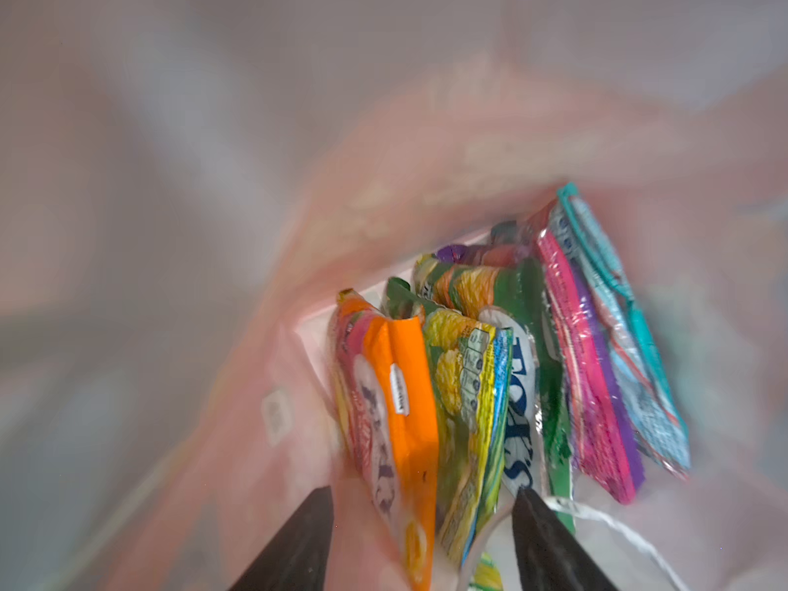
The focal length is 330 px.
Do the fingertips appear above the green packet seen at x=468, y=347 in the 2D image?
No.
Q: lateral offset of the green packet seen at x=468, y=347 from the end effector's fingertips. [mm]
It's 20 millimetres right.
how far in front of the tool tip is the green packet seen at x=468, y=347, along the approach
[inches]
About 2.6 inches along the axis.
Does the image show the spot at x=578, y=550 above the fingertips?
No.
